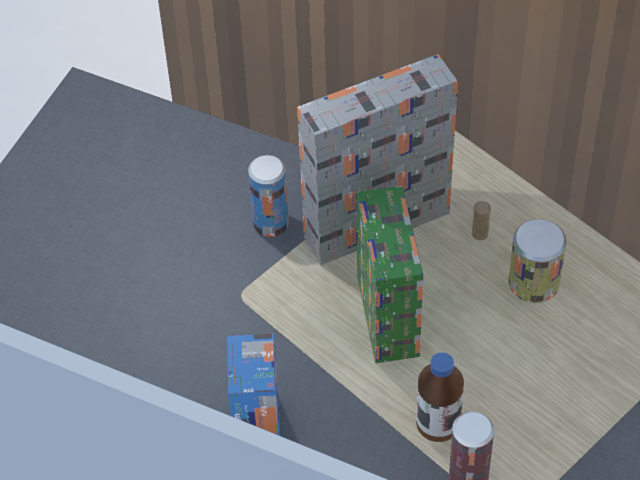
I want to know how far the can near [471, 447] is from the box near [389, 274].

They're about 25 centimeters apart.

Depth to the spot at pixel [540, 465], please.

Around 226 centimeters.

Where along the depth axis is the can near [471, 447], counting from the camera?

213 centimeters, roughly.

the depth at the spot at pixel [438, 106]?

About 230 centimeters from the camera.

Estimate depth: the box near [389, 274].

220 centimeters or so.

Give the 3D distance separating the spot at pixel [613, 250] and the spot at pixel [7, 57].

Best guess: 167 centimeters.

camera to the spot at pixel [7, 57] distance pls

The camera is 365 centimeters from the spot at pixel [7, 57].

